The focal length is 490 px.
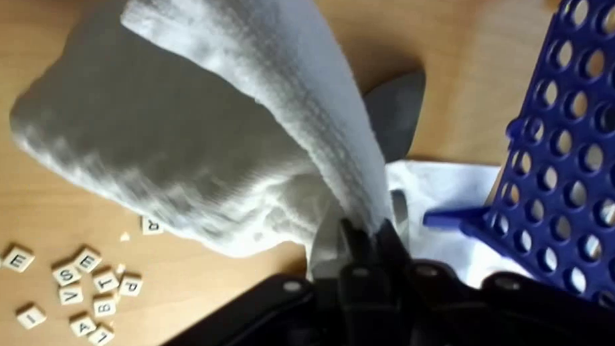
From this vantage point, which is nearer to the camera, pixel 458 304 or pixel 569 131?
pixel 458 304

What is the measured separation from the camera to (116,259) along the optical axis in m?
0.443

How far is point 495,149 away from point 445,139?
75mm

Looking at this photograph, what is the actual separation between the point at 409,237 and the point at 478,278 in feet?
0.496

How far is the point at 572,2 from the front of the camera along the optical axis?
1.453 feet

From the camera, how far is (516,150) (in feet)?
1.674

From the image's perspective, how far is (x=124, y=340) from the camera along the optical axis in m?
0.489

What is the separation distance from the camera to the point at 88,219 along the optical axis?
415 mm

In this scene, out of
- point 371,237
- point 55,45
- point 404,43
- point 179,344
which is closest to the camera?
point 179,344

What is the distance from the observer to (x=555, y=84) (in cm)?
46.4

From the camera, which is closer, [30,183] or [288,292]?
[288,292]

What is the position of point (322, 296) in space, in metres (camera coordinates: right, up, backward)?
(0.004, -0.032, -0.126)

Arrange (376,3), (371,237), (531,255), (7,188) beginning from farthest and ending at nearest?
(531,255) > (376,3) > (7,188) > (371,237)

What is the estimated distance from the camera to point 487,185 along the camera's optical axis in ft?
1.923

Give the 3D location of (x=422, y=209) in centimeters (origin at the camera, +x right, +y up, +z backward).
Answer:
(13.0, -4.1, -56.3)

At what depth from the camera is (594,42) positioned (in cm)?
42.6

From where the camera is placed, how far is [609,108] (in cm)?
42.6

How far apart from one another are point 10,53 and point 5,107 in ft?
0.132

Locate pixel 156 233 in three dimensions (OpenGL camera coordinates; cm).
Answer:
(-14.0, -5.7, -44.8)

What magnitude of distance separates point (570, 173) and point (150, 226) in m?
0.380

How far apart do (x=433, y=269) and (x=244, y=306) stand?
5.2cm

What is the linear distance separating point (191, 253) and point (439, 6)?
324 mm

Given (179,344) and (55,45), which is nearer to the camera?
(179,344)
